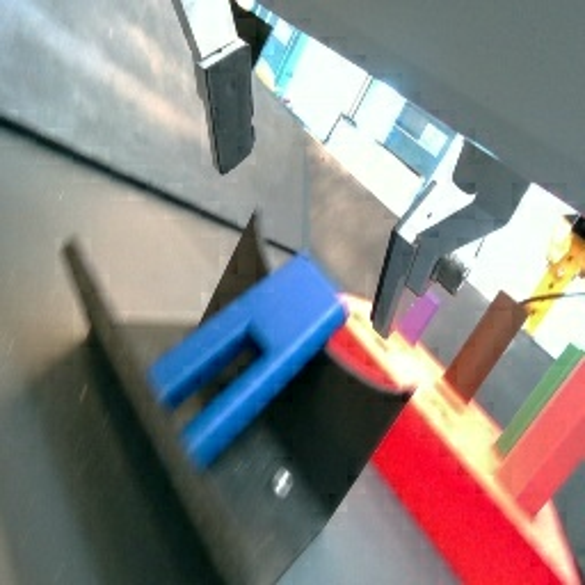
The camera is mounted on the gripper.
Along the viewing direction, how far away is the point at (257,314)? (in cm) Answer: Around 17.3 centimetres.
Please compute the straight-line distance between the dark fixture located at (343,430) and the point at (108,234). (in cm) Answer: Around 19.1 centimetres.
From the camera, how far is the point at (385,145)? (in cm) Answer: Around 270.4 centimetres.
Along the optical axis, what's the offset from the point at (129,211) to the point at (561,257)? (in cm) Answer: Around 24.2 centimetres.
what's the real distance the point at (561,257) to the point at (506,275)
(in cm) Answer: Around 172.1 centimetres.
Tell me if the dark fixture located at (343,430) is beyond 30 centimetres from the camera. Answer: No.
